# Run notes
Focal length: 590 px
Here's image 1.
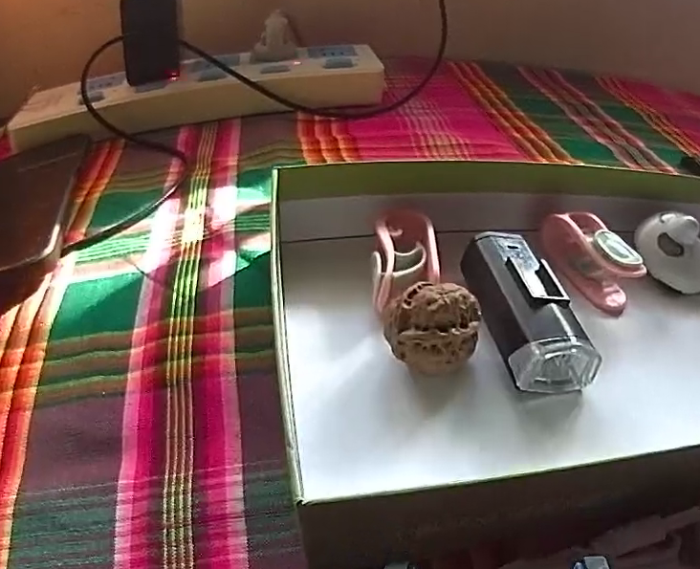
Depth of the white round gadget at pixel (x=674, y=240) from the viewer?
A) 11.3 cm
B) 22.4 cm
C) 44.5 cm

B

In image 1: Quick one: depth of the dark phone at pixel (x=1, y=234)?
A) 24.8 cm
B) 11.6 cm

A

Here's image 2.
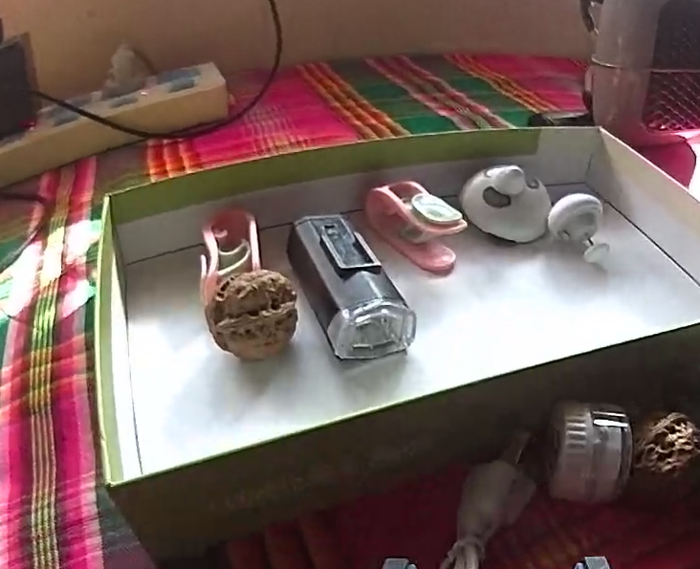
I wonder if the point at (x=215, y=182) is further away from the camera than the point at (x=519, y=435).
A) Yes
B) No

A

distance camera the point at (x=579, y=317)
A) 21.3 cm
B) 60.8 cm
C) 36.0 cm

A

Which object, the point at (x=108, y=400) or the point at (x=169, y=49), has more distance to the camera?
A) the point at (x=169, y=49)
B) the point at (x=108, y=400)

A

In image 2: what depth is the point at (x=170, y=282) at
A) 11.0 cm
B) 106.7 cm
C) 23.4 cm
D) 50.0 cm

C

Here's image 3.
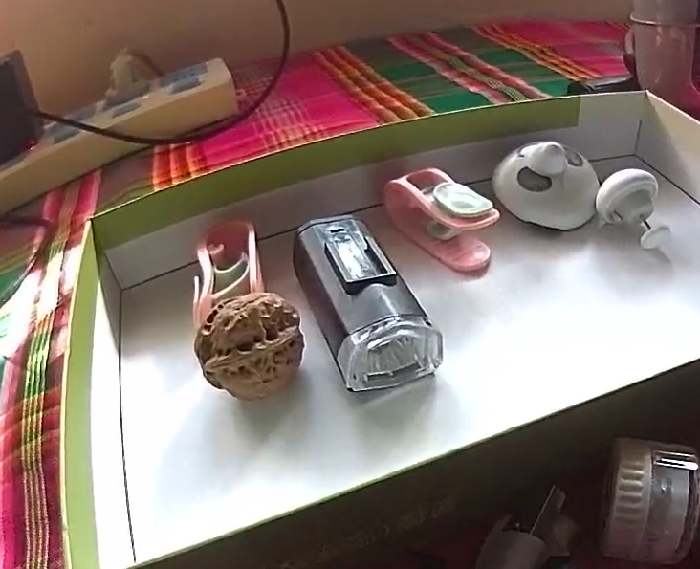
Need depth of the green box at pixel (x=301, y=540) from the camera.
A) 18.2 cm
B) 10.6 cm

B

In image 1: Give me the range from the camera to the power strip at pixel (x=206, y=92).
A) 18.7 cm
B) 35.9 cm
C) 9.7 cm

B

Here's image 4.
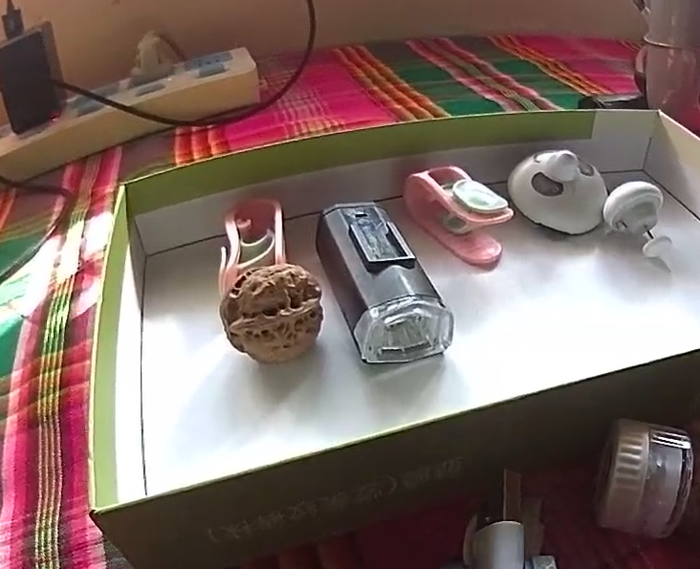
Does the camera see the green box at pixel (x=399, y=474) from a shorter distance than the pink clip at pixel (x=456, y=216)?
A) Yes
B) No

A

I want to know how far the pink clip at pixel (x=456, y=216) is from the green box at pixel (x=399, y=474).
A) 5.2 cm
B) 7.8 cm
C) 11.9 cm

C

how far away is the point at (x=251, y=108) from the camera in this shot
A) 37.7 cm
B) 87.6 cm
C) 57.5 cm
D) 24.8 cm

A

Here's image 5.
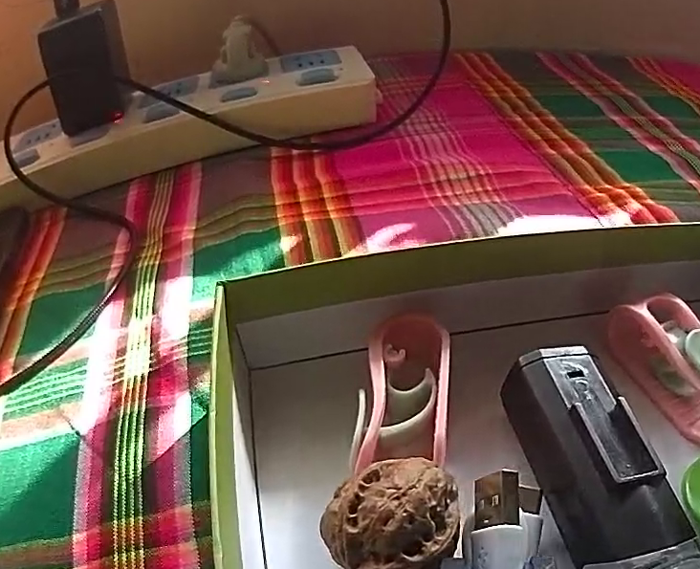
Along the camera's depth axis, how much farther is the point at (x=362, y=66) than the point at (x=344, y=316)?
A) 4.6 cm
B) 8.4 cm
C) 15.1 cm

C

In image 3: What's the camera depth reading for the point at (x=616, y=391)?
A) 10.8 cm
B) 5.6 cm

A

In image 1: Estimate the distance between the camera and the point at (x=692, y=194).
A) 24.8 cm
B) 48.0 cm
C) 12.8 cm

A

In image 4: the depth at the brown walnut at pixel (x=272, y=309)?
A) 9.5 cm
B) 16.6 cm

B

